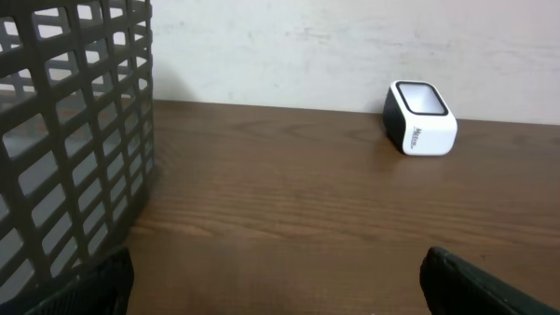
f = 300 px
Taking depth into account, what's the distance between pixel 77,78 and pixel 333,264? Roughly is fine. 26 cm
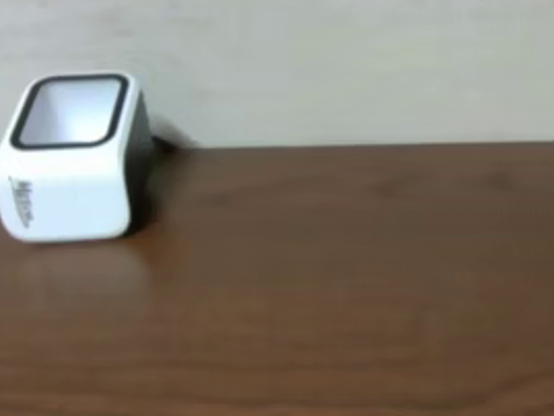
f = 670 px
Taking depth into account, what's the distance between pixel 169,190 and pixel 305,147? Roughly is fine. 13 cm
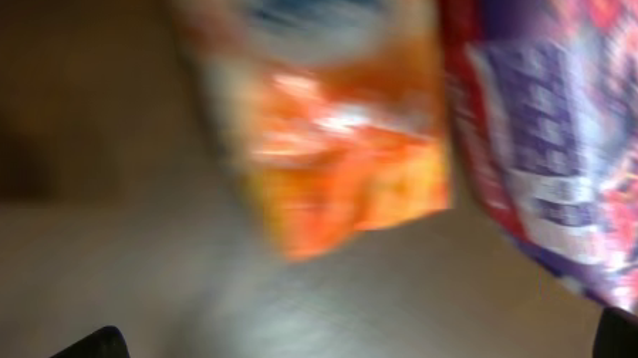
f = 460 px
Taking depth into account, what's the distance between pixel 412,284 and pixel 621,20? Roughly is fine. 11 cm
